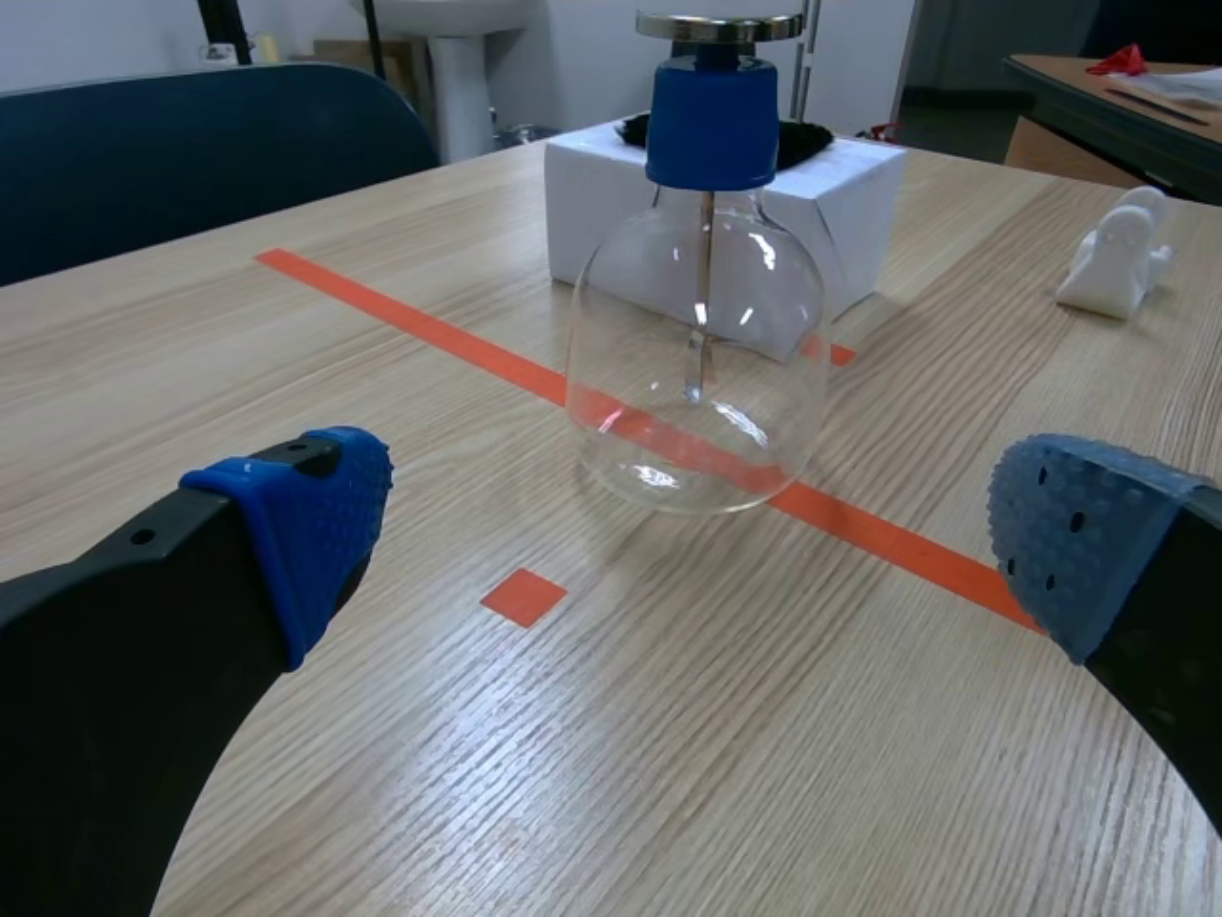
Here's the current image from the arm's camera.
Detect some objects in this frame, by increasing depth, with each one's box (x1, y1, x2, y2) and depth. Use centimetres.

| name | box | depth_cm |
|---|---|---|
| clear glass bottle | [567, 187, 829, 514] | 22.5 |
| white box | [544, 124, 905, 317] | 34.2 |
| black fuzzy object | [617, 113, 834, 170] | 37.1 |
| white figurine | [1056, 187, 1172, 319] | 39.6 |
| dark blue chair | [0, 63, 437, 285] | 49.1 |
| brown cardboard box | [292, 40, 433, 132] | 232.5 |

